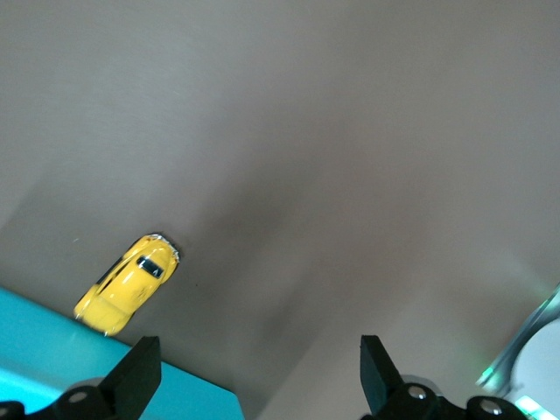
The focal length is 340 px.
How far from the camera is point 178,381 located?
0.348 meters

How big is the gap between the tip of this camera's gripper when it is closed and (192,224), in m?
0.203

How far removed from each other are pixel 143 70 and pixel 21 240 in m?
0.189

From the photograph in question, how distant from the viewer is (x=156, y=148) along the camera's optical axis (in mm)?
318

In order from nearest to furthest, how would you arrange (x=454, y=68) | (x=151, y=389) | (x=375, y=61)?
(x=151, y=389), (x=375, y=61), (x=454, y=68)

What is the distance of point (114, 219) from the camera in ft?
1.059

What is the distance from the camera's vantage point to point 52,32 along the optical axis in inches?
10.93

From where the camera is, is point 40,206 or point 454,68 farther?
point 454,68

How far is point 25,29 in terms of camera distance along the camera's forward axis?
273 millimetres

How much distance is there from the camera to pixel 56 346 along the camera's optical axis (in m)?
0.282

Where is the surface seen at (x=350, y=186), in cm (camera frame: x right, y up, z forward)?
(7.6, 3.0, 37.9)

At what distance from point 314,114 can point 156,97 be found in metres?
0.154

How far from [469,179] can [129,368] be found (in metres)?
0.426

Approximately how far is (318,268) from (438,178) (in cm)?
18.1

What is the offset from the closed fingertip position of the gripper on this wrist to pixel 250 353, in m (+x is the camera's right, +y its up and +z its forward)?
(-0.027, -0.100, 0.228)

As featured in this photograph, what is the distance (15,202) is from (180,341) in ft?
0.679

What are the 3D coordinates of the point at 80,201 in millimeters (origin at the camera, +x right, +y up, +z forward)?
(-187, 11, 311)

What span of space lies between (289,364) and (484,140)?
0.363 m

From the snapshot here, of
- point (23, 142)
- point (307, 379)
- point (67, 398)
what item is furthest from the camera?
point (307, 379)

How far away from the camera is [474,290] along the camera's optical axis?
0.463 meters

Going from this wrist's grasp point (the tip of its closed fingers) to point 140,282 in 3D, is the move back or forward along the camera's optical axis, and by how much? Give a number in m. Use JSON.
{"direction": "forward", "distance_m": 0.148}

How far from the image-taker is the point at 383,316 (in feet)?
1.412

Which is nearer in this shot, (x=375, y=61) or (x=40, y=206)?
(x=40, y=206)

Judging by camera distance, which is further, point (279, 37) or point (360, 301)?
point (360, 301)

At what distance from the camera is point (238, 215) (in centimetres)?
35.3

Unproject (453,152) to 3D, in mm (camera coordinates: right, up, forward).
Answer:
(206, 74, 405)

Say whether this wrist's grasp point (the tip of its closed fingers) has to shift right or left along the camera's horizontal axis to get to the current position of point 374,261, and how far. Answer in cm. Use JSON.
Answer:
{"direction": "right", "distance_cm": 12.1}
